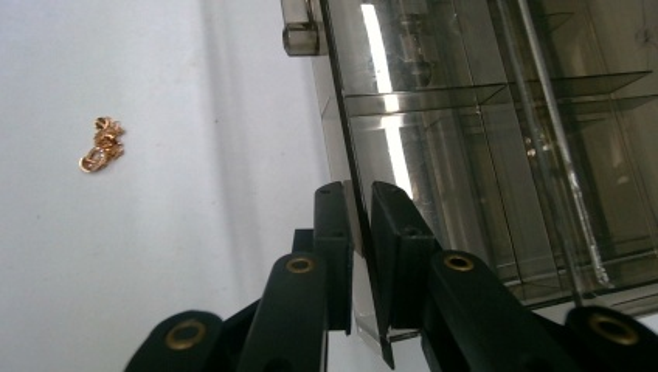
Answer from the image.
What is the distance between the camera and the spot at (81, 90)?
Looks like 18.3 cm.

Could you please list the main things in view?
Black gripper jaws, a clear smoky plastic case with compartments, a small copper-coloured chain-like item, and a white surface.

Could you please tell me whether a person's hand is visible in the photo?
No, there isn't one.

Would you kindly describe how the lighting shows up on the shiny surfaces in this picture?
A bright streak of light is reflected on the clear, smoky plastic.

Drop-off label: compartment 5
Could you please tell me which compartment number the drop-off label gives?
The label gives compartment 5.

